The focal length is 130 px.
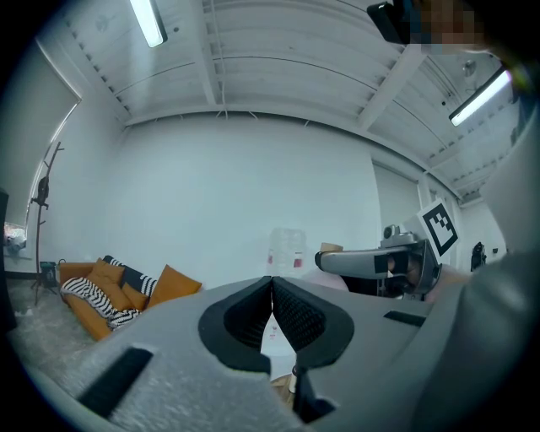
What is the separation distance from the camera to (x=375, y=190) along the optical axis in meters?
1.296

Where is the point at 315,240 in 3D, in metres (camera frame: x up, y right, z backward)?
(-0.253, 0.413, -1.114)

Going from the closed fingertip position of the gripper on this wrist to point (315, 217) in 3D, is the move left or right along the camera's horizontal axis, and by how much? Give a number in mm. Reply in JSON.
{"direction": "right", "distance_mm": 428}

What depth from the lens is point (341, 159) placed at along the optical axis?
1.350m

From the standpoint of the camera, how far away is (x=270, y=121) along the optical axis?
142.1 cm

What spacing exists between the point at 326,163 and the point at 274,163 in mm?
601

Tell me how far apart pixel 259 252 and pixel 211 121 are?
68.46 inches

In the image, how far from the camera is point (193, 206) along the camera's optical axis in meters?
1.117

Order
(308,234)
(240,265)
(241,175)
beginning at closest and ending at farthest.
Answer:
1. (240,265)
2. (308,234)
3. (241,175)

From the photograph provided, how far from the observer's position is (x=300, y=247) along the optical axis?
850 mm

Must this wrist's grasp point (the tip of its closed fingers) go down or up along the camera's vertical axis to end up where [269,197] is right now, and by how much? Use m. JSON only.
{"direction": "up", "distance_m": 0.207}

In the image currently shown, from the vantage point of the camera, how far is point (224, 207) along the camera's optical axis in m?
1.133

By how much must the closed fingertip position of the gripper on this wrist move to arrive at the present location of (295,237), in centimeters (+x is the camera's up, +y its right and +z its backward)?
(-11.3, 16.9, -74.7)

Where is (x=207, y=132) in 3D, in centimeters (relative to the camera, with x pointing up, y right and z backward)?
(99.8, -76.6, -133.2)

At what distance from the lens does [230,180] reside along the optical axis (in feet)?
3.926

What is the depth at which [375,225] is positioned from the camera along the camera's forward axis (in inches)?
46.85

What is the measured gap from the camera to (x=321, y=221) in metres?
1.159

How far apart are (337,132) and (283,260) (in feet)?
5.804

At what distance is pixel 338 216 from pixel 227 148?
4.557 feet

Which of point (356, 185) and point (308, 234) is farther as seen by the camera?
point (356, 185)

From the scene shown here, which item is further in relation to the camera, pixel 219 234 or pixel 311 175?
pixel 311 175

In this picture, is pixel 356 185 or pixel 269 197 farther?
pixel 356 185

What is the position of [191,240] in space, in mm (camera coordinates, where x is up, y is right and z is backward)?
(-245, -720, -1044)

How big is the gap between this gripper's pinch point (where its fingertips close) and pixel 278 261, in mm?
758

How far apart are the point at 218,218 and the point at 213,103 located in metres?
1.413

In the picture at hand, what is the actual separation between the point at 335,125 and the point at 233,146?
1311 mm

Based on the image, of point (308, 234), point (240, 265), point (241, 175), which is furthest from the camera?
point (241, 175)
